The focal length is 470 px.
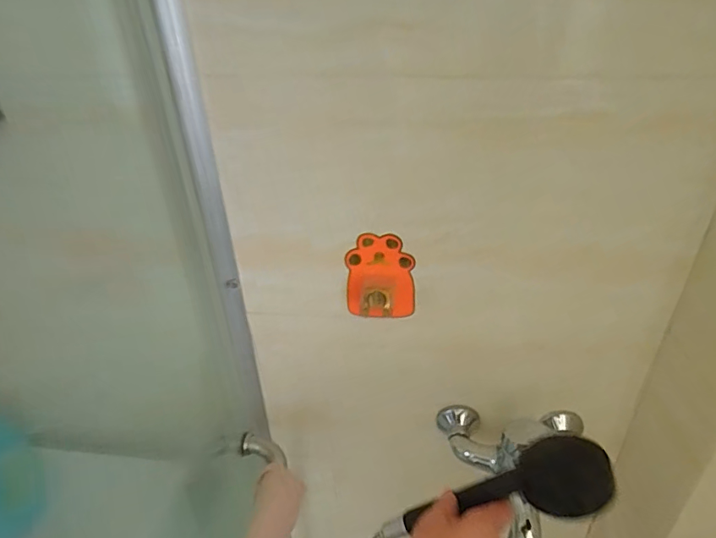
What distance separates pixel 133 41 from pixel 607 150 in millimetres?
523

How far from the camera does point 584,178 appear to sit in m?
0.51

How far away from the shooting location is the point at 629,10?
0.42 meters

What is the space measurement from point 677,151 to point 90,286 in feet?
2.71

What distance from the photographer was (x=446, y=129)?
49.6 centimetres

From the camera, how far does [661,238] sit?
0.53m

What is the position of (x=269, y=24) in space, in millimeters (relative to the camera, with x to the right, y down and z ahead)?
(-87, -240, 470)

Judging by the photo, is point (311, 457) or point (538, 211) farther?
point (311, 457)

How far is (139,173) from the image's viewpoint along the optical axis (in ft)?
2.17

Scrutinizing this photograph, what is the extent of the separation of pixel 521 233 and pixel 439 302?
0.453 feet

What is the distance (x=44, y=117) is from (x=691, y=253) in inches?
30.81

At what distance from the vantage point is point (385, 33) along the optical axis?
46.7 cm

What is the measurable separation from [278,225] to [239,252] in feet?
0.22

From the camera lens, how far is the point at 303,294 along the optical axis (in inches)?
24.36

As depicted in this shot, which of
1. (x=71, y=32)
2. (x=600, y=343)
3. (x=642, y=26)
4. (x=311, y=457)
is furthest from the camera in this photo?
(x=311, y=457)

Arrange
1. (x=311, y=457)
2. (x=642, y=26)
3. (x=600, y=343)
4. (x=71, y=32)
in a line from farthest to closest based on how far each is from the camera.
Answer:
(x=311, y=457) > (x=600, y=343) > (x=71, y=32) > (x=642, y=26)

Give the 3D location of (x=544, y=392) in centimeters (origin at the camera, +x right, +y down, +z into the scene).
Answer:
(27.2, 18.0, 66.3)

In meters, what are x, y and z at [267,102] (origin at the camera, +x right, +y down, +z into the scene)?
(-0.097, -0.179, 0.514)

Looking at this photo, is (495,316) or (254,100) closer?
(254,100)

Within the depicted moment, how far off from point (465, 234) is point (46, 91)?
516 mm

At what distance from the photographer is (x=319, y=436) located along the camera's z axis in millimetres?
747

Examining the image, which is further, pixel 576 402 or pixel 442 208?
pixel 576 402

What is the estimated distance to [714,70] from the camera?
437 mm
